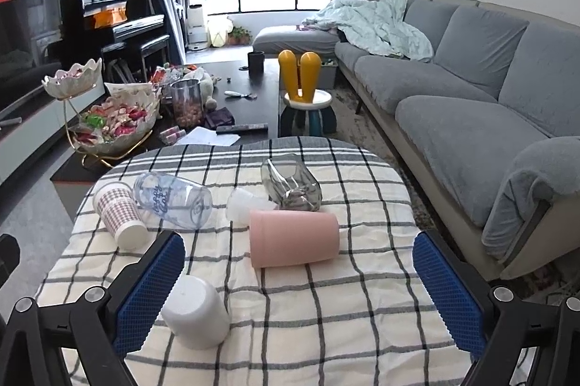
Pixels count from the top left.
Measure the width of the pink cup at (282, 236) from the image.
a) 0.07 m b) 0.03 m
a) 0.07 m
